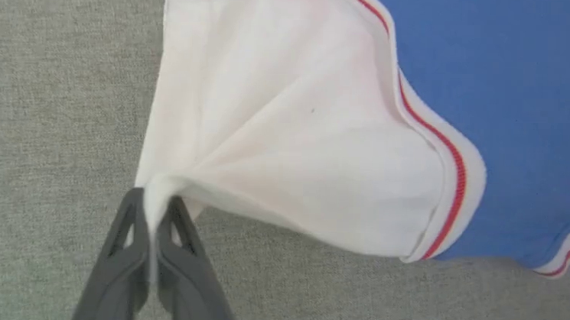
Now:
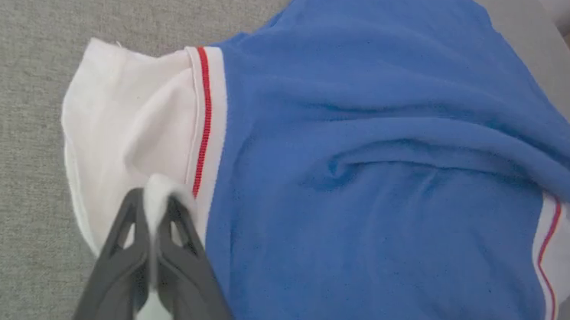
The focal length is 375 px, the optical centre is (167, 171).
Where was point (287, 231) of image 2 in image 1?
[509, 239]
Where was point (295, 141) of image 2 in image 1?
[505, 146]
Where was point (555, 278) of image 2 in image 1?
out of view
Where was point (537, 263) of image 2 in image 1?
out of view
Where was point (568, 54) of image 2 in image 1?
out of view
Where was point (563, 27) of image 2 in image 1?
out of view
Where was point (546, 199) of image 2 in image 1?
out of view
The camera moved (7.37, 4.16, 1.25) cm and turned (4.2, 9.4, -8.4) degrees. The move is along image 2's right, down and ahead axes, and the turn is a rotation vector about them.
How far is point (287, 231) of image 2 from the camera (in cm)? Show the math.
In image 1: (509, 239)
Lens distortion: too large to triangulate
Estimated depth ~ 19.6 cm
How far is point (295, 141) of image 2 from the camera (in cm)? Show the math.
In image 1: (505, 146)
Lens distortion: too large to triangulate
Estimated depth ~ 20.4 cm
